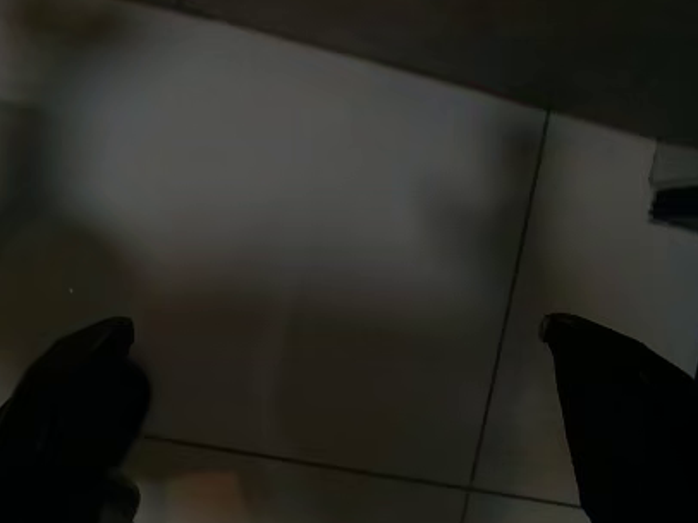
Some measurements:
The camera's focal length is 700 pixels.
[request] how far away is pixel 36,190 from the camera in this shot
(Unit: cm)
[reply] 59.7 centimetres
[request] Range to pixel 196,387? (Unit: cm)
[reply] 64.7 centimetres
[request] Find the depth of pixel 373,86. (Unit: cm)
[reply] 67.5 centimetres
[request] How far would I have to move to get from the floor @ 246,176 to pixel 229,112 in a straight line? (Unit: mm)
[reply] 61 millimetres
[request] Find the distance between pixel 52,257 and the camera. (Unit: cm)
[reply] 60.3 centimetres
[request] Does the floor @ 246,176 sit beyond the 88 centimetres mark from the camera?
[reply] Nope
